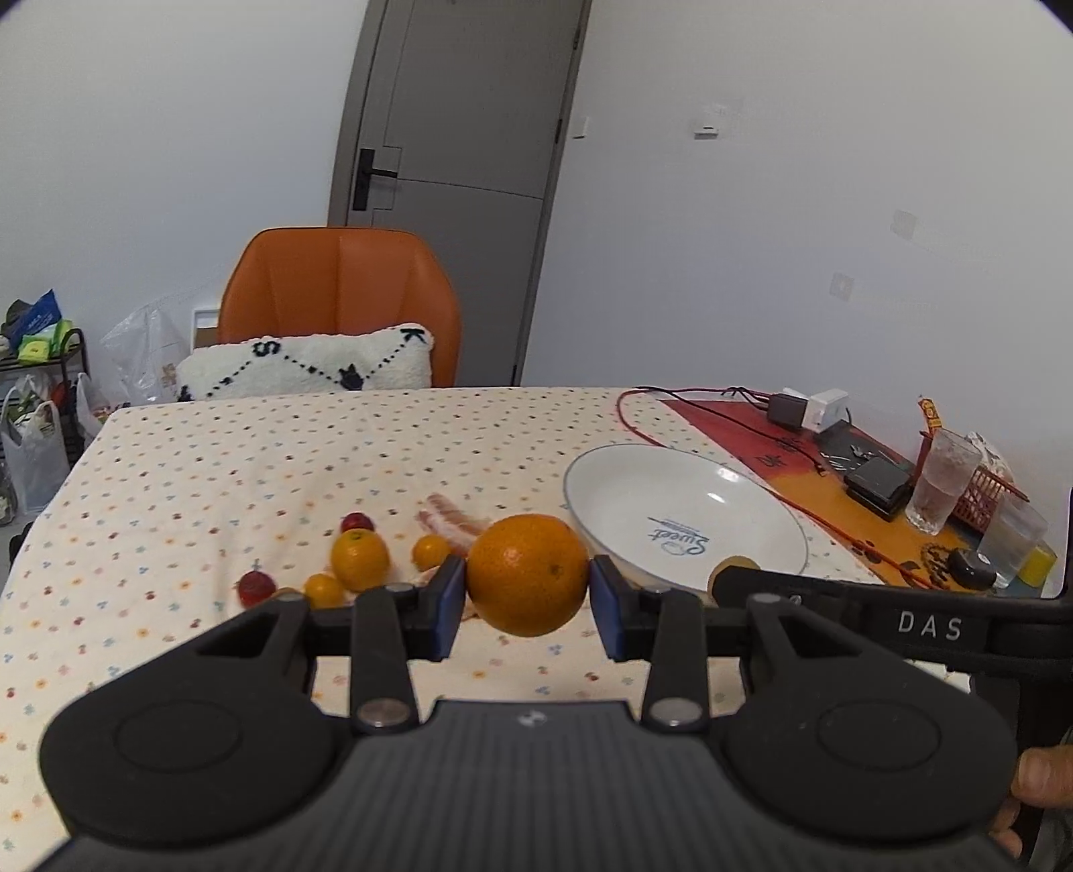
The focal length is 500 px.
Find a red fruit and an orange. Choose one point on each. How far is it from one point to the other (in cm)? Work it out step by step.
Red fruit: pixel (255, 585), depth: about 25.4 cm
Orange: pixel (527, 567), depth: about 13.8 cm
Gap across the image: about 16.9 cm
Depth gap = 25.4 - 13.8 = 11.6 cm
Straight-line distance = sqrt(gap across the image^2 + depth gap^2) = sqrt(16.9^2 + 11.6^2) = 20.5 cm
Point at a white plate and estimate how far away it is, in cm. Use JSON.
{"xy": [672, 513], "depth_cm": 43.5}
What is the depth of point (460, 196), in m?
1.764
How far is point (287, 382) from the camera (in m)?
0.757
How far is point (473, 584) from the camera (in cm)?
14.2
